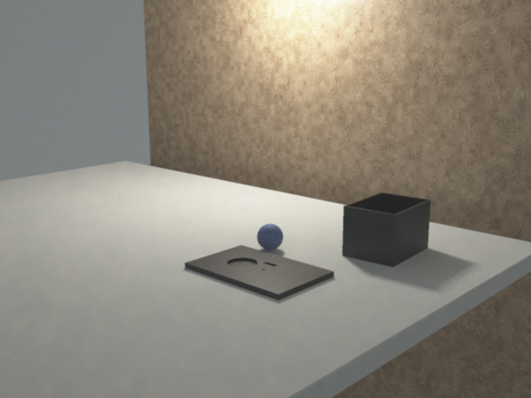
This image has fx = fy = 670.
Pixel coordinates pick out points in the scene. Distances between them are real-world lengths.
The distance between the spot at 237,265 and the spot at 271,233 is 93 mm.
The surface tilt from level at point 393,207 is 90 degrees.
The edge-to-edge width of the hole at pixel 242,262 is 46 mm.
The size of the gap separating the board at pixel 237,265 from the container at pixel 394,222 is 85 mm.
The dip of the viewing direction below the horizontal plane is 14 degrees.
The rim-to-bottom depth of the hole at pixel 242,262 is 5 mm.
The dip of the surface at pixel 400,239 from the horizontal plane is 90 degrees.
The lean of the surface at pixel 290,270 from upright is 90 degrees.
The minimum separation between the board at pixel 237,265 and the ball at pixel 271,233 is 14 mm.
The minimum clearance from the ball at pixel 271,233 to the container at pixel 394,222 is 97 mm.
